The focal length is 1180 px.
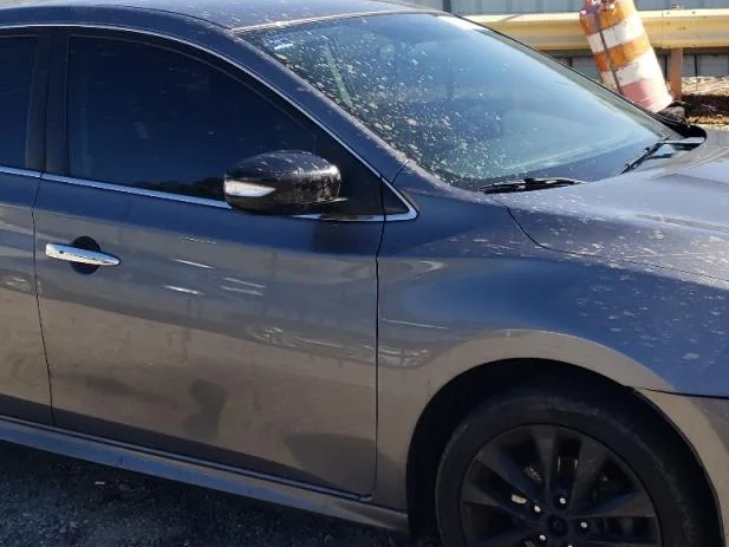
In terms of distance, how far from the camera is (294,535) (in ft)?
13.0

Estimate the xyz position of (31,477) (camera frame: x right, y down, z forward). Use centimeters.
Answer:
(-129, 79, 457)

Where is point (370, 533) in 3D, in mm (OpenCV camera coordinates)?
(20, 876, 3949)

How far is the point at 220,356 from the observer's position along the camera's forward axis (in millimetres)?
3491

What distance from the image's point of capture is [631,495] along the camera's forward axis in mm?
2940

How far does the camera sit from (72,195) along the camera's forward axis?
149 inches

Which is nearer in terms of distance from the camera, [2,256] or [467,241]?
[467,241]

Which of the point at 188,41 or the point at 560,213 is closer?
the point at 560,213

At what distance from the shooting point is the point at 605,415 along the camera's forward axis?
2908 mm

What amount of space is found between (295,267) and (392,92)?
2.23 ft

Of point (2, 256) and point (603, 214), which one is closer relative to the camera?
point (603, 214)

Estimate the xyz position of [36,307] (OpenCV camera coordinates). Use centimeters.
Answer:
(-106, 11, 386)

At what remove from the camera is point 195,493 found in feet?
14.1

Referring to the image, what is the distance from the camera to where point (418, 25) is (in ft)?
13.9

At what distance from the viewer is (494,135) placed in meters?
3.63

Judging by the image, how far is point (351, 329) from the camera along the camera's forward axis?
324cm

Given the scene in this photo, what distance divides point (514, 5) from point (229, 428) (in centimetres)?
1273

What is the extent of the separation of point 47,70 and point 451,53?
135cm

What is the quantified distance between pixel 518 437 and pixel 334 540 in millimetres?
1087

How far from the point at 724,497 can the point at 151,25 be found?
7.50 feet

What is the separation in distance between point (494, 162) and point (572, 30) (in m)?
9.38
